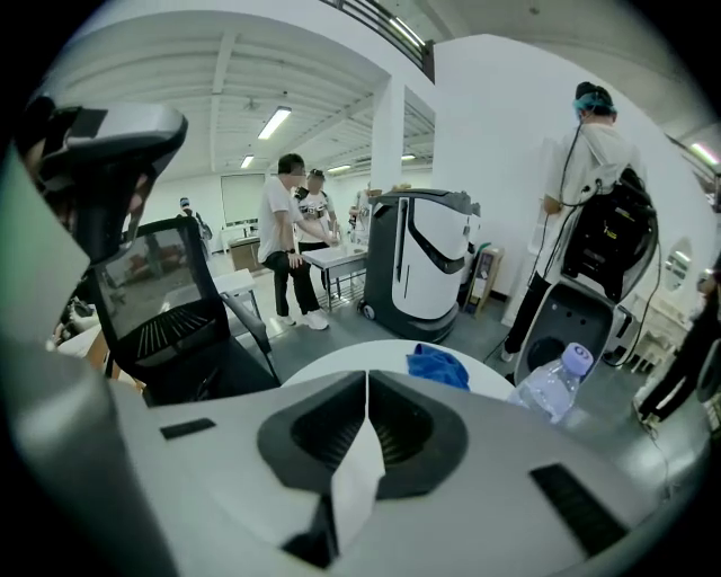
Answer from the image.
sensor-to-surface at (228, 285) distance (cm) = 96.8
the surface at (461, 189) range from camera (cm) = 172.9
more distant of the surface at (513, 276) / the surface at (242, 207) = surface at (242, 207)
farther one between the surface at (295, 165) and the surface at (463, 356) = surface at (295, 165)
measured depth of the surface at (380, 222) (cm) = 112.7
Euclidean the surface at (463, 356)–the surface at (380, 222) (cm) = 100.4
